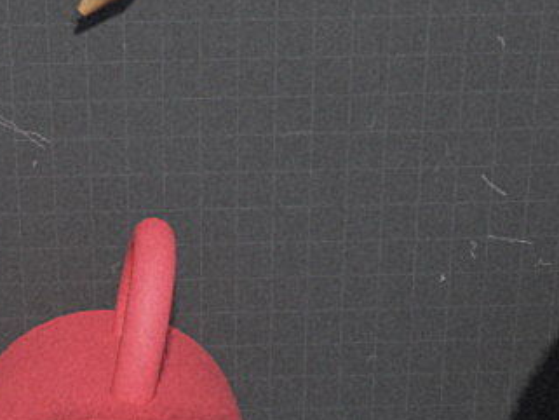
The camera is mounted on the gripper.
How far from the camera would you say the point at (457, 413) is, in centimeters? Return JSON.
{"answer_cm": 26}
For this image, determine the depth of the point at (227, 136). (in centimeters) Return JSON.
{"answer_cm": 24}
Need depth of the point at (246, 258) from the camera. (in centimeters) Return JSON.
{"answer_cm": 24}
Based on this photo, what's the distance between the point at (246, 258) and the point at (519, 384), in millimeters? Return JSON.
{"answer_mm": 94}
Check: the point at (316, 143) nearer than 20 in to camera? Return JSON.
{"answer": true}
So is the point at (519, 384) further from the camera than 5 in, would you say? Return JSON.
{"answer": true}
